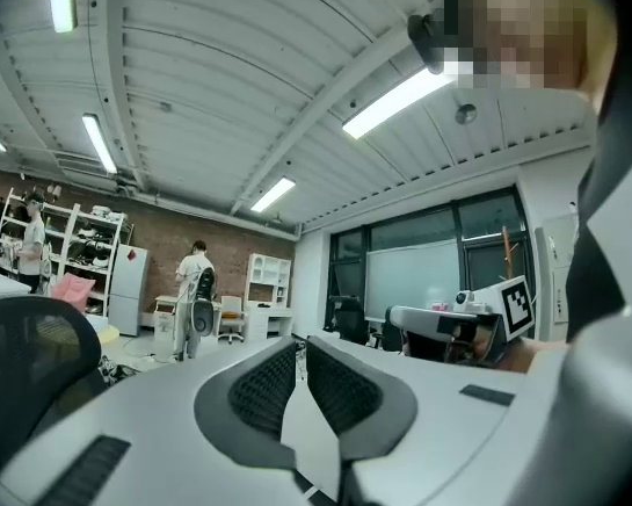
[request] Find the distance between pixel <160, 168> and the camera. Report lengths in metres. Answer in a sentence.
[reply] Pixel <160, 168> is at a depth of 2.242 m.
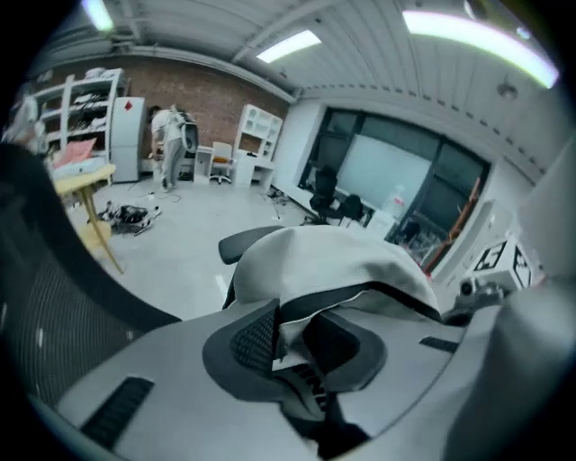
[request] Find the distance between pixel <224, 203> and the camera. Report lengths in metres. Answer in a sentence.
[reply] Pixel <224, 203> is at a depth of 2.167 m.
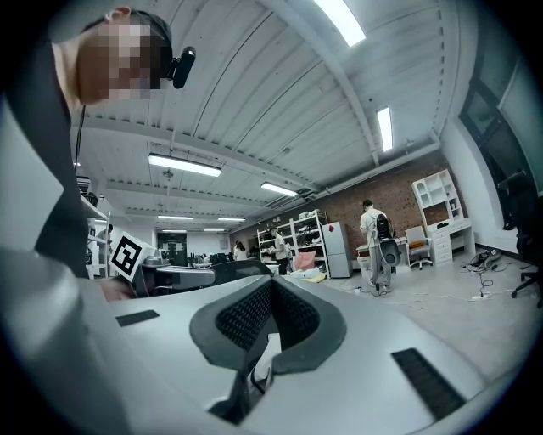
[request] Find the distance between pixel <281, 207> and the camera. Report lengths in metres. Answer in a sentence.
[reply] Pixel <281, 207> is at a depth of 5.102 m.
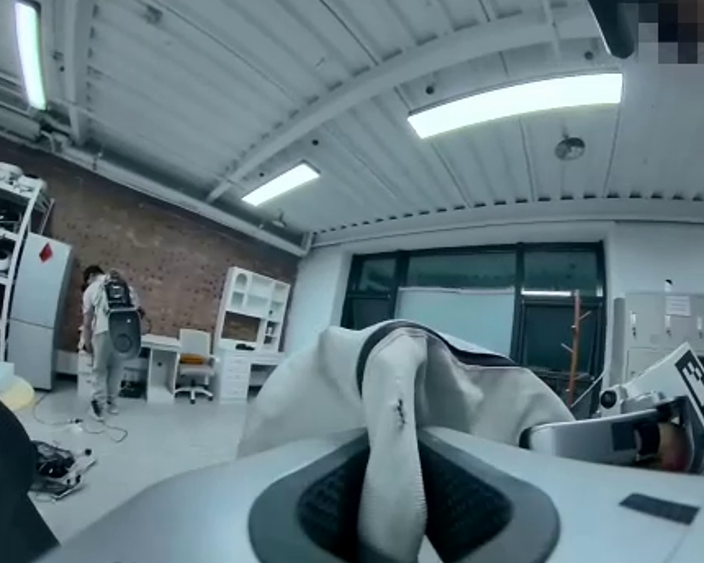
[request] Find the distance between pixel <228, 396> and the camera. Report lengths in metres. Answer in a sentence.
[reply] Pixel <228, 396> is at a depth of 3.153 m.
